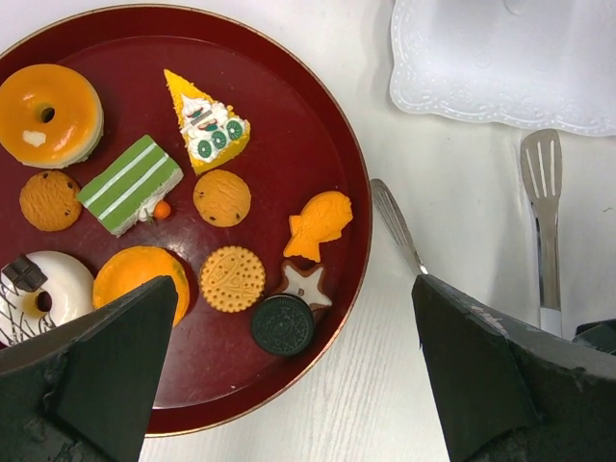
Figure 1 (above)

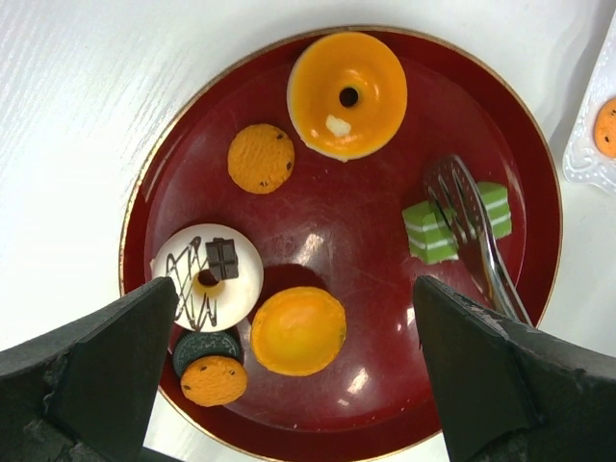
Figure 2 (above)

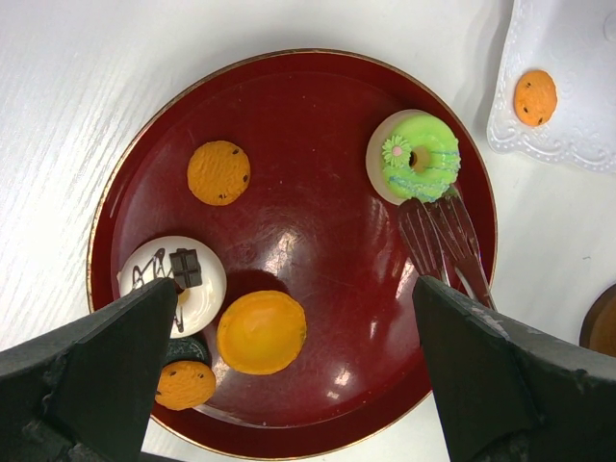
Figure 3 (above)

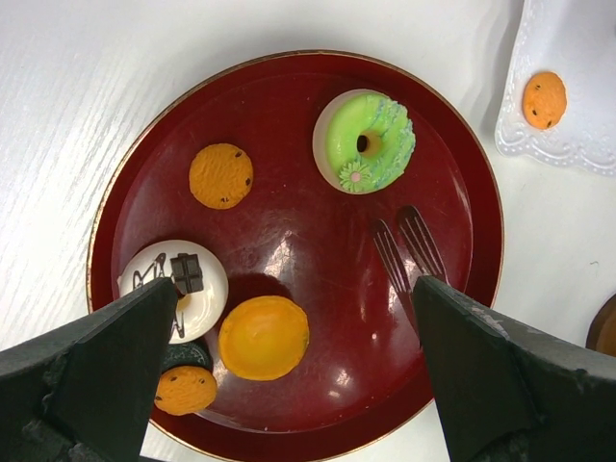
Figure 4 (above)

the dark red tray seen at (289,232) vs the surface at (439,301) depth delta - 6.9 inches
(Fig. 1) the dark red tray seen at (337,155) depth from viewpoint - 13.1 inches
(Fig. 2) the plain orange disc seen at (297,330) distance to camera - 10.5 inches
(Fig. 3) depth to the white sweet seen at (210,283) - 10.4 inches
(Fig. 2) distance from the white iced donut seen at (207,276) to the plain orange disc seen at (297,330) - 2.7 inches
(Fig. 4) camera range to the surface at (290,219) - 11.7 inches
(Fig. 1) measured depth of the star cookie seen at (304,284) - 12.1 inches
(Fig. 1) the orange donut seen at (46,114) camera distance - 10.9 inches
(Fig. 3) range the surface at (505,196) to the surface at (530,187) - 1.0 inches
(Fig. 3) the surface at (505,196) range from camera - 14.2 inches
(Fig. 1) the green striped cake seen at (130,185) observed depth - 10.9 inches
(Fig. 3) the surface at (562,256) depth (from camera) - 15.7 inches
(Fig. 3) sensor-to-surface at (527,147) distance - 13.7 inches
